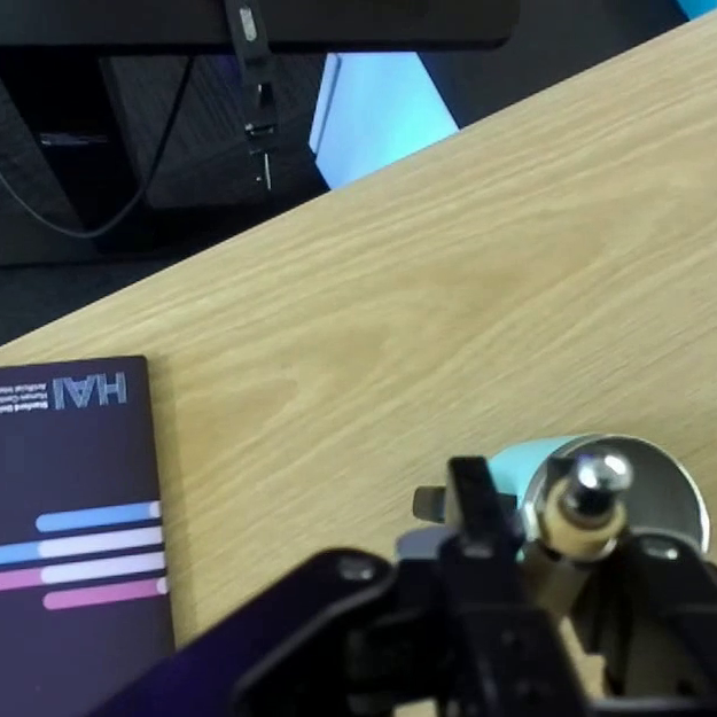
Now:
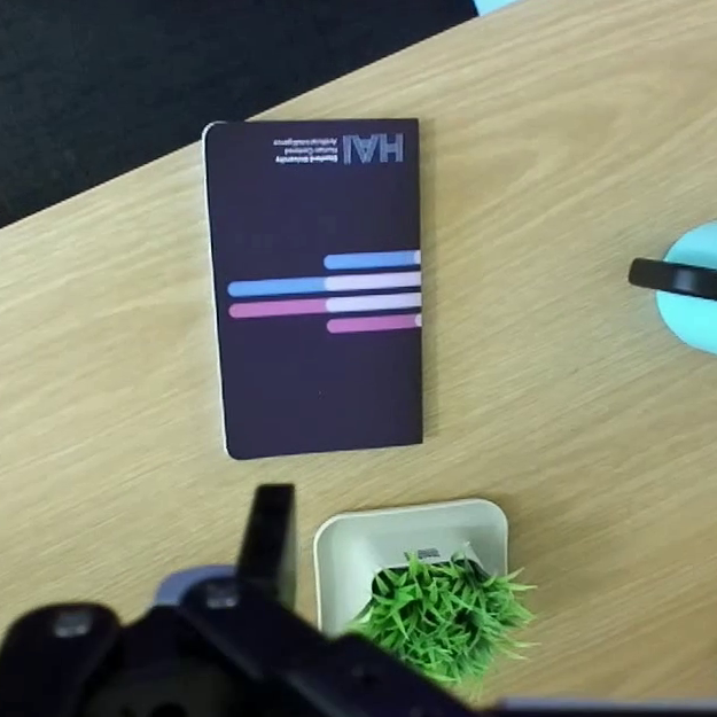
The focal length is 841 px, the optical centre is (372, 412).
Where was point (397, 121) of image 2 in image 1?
[120, 359]
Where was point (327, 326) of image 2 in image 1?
[44, 601]
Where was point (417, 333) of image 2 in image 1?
[162, 601]
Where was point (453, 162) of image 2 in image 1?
[196, 400]
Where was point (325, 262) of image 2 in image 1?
[37, 524]
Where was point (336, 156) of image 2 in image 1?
[46, 402]
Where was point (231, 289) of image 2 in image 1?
out of view
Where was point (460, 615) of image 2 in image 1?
out of view
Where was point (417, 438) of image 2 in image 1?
out of view
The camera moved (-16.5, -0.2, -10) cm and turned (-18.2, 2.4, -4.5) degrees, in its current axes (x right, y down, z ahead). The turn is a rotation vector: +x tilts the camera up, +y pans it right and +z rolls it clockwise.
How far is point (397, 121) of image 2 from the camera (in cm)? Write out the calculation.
In image 1: (120, 359)
Lens distortion: small
Without the rotation = (120, 359) rotated by (18.2, -2.4, 4.5) degrees = (76, 49)
Parallax in x = 76 - 397 = -321 px
Pixels from centre = 76 - 372 = -296 px
Depth = (focal length * move right - pixels from centre * move ahead) / parallax = (841 * (-16.5) - (-296) * (-10)) / (-321) = (-13876.5 - 2960) / (-321) = -16836.5 / (-321) = 52.5 cm
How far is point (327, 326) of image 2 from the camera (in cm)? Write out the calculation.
In image 1: (44, 601)
Lens distortion: small
Without the rotation = (44, 601) rotated by (18.2, -2.4, 4.5) degrees = (5, 304)
Parallax in x = 5 - 327 = -322 px
Pixels from centre = 5 - 372 = -367 px
Depth = (focal length * move right - pixels from centre * move ahead) / parallax = (841 * (-16.5) - (-367) * (-10)) / (-322) = (-13876.5 - 3670) / (-322) = -17546.5 / (-322) = 54.5 cm
